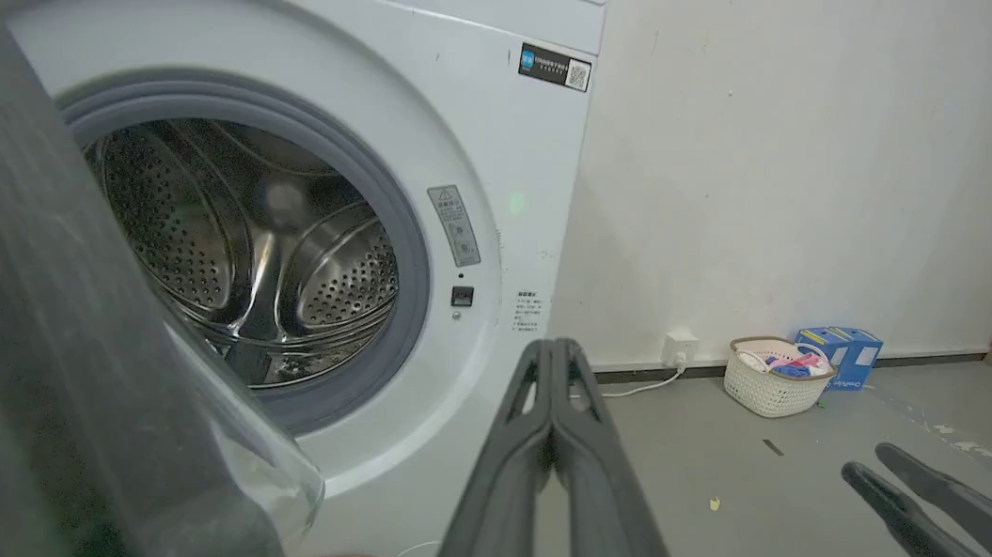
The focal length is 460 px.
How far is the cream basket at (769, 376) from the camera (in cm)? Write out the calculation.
Actual span: about 27.4 cm
Edges: (727, 366), (823, 390)
Span in the image = sqrt((823 - 727)^2 + (390 - 366)^2) = 99 px
Distance = focal length * actual span / span in the image = 460 * 27.4 / 99 = 127.3 cm
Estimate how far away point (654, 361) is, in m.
1.370
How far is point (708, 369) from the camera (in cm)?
146.9
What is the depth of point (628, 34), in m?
0.917
